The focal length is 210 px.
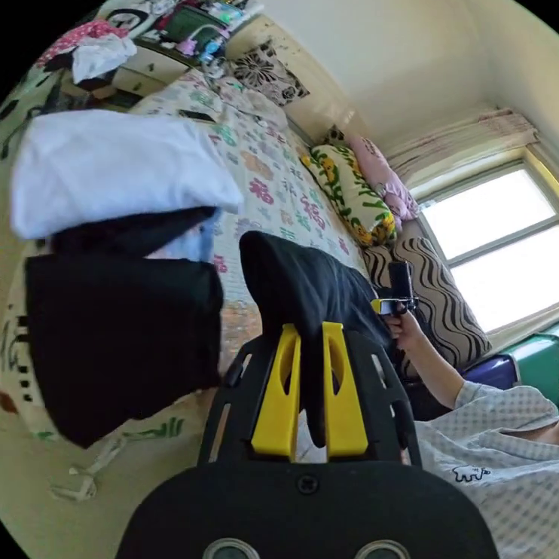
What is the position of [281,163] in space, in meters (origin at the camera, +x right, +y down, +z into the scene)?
(-0.008, -0.754, 1.296)

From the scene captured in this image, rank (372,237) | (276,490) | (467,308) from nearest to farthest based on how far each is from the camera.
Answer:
(276,490), (467,308), (372,237)

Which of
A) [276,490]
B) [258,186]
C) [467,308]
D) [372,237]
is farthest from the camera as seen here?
[372,237]

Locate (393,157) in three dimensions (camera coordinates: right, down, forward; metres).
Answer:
(1.240, -1.480, 2.044)

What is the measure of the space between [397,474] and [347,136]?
2.581 metres

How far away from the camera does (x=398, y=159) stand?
200.2 centimetres

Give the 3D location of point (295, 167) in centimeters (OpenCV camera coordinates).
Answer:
(9.4, -82.5, 146.3)

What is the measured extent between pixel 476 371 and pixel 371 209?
143.0 centimetres

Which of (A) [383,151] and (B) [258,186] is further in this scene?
(A) [383,151]

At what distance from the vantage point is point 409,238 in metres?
1.791

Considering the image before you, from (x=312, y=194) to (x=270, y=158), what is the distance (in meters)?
0.398

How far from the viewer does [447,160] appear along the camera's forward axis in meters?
1.658

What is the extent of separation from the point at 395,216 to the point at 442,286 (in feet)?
2.451

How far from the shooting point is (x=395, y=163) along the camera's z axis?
6.599 feet

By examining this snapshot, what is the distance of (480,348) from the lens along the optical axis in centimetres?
100.6

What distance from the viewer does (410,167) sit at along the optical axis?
6.262ft

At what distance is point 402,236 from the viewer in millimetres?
1833

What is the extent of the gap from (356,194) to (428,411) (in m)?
1.685

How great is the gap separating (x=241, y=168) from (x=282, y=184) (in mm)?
313

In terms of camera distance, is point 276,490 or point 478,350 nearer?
point 276,490

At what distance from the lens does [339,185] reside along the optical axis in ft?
5.634

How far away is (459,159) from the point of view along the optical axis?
1586 mm

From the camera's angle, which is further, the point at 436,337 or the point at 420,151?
the point at 420,151
